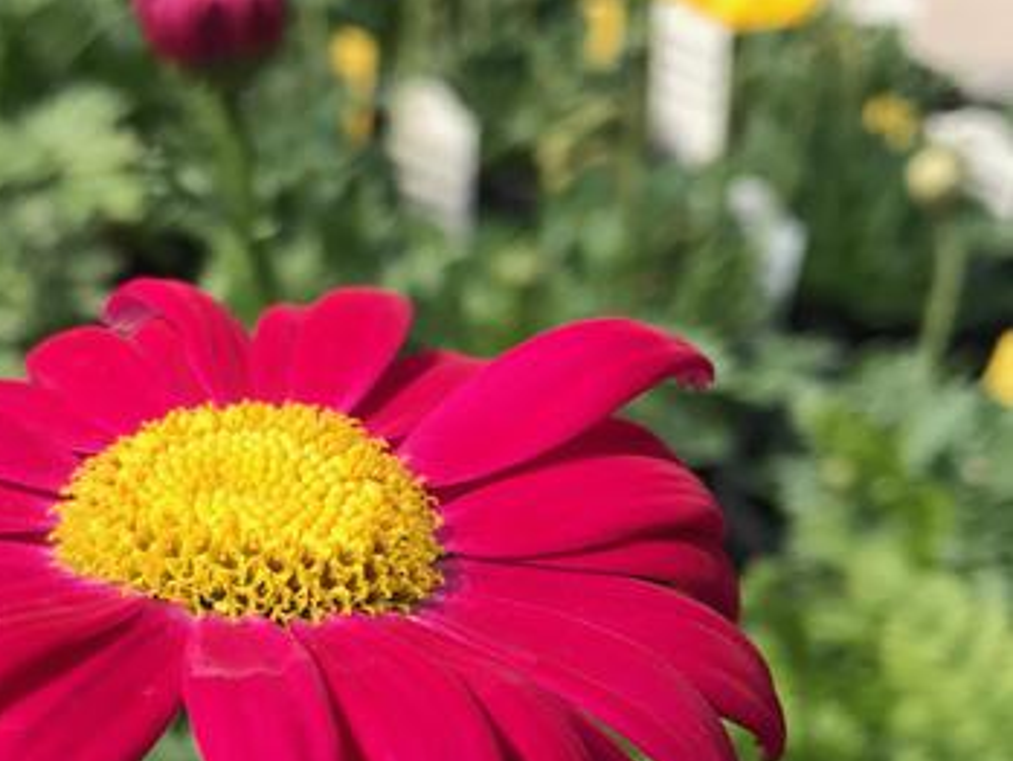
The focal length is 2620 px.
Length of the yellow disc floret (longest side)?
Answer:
2.4 centimetres
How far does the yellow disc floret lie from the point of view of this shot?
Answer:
16.4 centimetres
